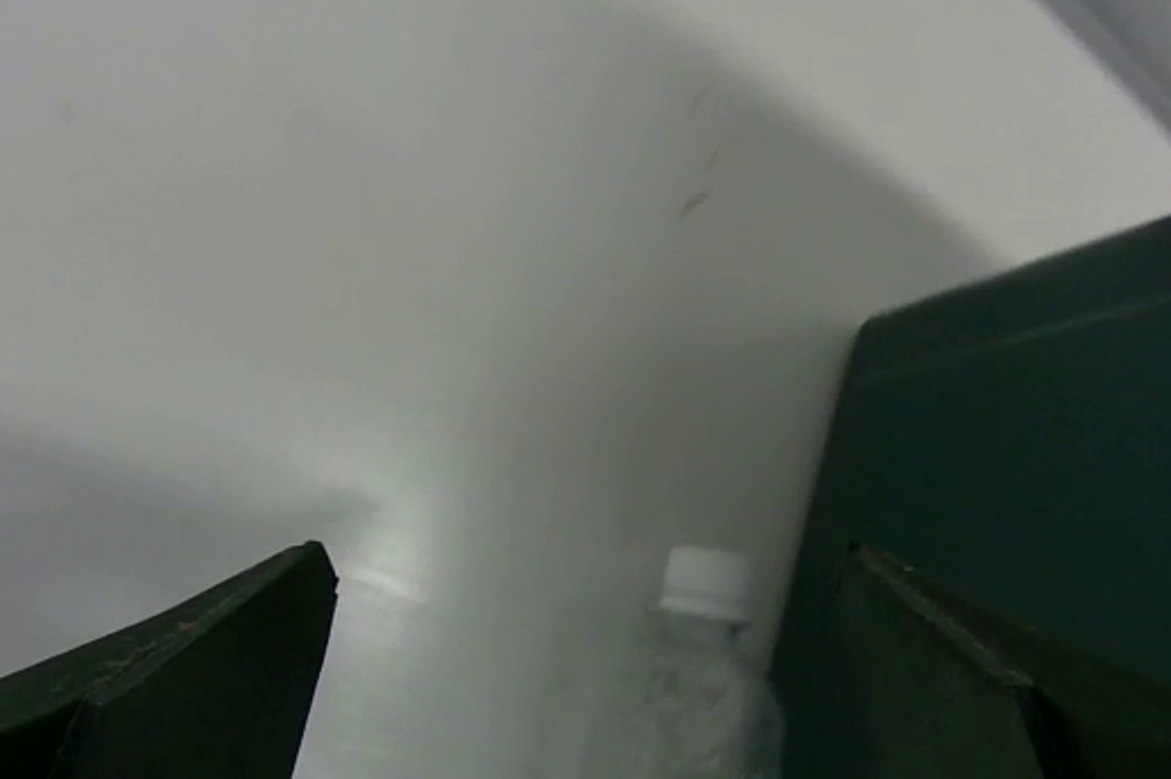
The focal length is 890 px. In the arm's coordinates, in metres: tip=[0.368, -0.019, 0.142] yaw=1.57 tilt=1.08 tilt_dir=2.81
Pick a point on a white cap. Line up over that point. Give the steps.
White cap: at (707, 583)
Going straight down, the gripper lands at: (361, 560)
Gap right in the image ~ 0.098 m
Gap up in the image ~ -0.007 m
Image right, in the arm's axes = (cos(yaw), sin(yaw)) = (cos(1.57), sin(1.57)) = (0.001, 1.000)
Image up, in the arm's axes = (-sin(yaw), cos(yaw)) = (-1.000, 0.001)
Move = gap right * image right + gap up * image up = 0.098 * (0.001, 1.000) + (-0.007) * (-1.000, 0.001) = (0.007, 0.098) m
New position = tip + move = (0.368, -0.019) + (0.007, 0.098) = (0.375, 0.079) m
Length of the move = sqrt(0.007**2 + 0.098**2) = 0.098 m
Lined up before moving (within 0.02 m)? 0.098 >= 0.02, so no
